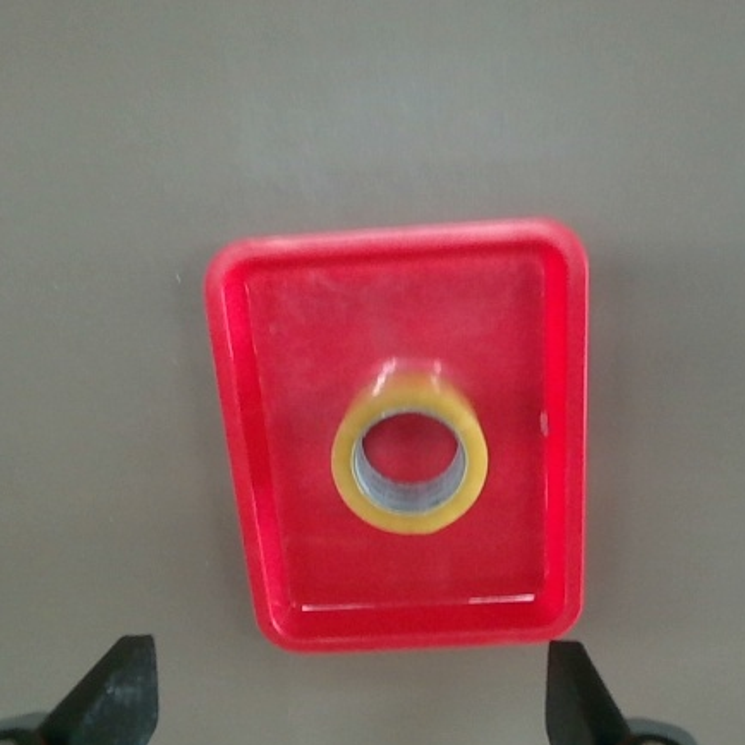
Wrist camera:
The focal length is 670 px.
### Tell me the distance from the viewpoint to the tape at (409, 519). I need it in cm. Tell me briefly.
The range from the camera to the tape at (409, 519) is 49.1 cm.

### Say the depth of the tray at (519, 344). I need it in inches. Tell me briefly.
The z-distance from the camera to the tray at (519, 344) is 19.6 in.

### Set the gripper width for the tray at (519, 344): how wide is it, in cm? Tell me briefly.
The width of the tray at (519, 344) is 26.8 cm.

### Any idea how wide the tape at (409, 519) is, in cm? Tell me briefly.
From the image, the width of the tape at (409, 519) is estimated at 11.5 cm.

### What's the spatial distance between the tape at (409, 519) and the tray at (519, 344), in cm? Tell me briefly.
The estimated distance from the tray at (519, 344) to the tape at (409, 519) is 15.4 cm.

